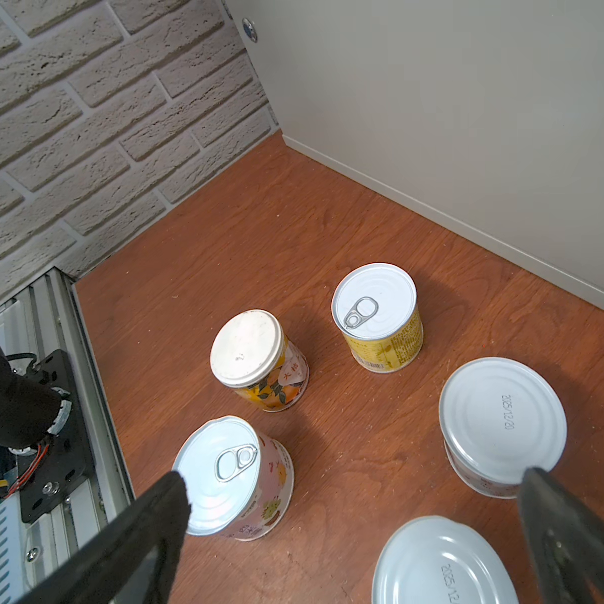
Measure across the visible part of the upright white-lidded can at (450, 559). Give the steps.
Physical size ≈ 6.6 cm
Edge pixels: (378, 559), (500, 559)
Apparent size = 500 − 378 = 122 px
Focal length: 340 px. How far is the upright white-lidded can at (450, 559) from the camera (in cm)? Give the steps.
Depth = focal length × physical size ÷ apparent size = 340 × 6.6 ÷ 122 = 18.4 cm
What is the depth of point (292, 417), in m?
0.323
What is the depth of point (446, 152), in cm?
31.9
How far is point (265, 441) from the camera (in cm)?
26.6
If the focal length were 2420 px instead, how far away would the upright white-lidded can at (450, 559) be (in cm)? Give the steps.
Depth = focal length × physical size ÷ apparent size = 2420 × 6.6 ÷ 122 = 130.9 cm
